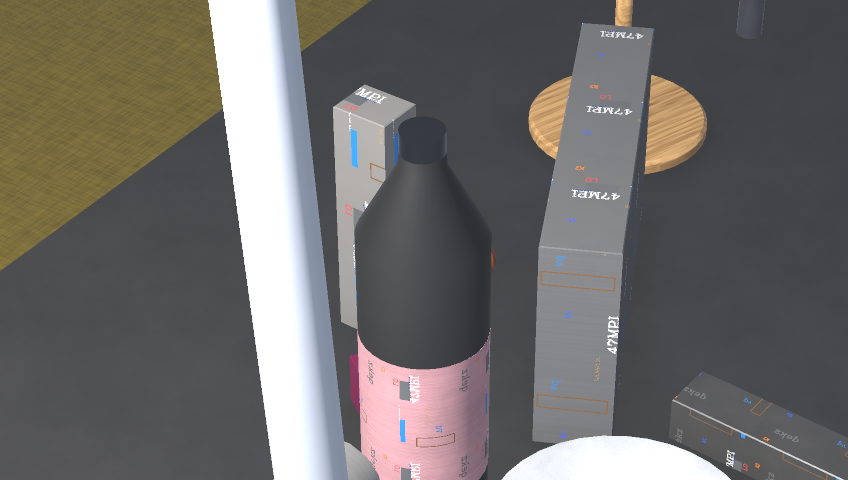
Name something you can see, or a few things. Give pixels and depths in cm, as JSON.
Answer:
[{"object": "box", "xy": [592, 235], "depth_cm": 142.3}]

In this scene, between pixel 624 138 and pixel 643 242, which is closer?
pixel 624 138

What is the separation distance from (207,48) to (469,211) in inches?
74.86

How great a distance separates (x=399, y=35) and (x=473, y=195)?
274 millimetres

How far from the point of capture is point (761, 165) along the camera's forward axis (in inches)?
71.01

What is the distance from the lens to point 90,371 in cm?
158.5

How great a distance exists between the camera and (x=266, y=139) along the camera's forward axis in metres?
1.125

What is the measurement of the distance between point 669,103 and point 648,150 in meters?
0.079

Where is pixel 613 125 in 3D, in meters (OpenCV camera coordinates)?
(0.139, -0.084, 1.533)

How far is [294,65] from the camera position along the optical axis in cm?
111.2

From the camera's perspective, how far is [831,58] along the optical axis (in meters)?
1.946

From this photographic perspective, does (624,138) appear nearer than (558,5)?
Yes

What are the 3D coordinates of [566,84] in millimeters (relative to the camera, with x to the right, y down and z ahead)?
(129, -141, 1885)

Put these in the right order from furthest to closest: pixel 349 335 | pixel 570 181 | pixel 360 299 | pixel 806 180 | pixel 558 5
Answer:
pixel 558 5, pixel 806 180, pixel 349 335, pixel 570 181, pixel 360 299

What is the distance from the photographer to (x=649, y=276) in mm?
1677

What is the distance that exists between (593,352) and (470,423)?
0.399 ft

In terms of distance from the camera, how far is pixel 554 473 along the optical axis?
1.474 meters

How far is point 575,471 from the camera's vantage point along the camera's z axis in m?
1.477
